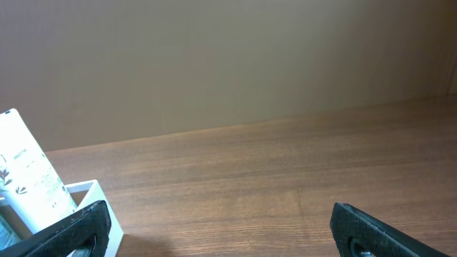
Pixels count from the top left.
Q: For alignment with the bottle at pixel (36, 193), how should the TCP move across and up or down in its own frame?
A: Go 20 centimetres left and 9 centimetres down.
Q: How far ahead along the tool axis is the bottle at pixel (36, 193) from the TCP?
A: It's 12 centimetres.
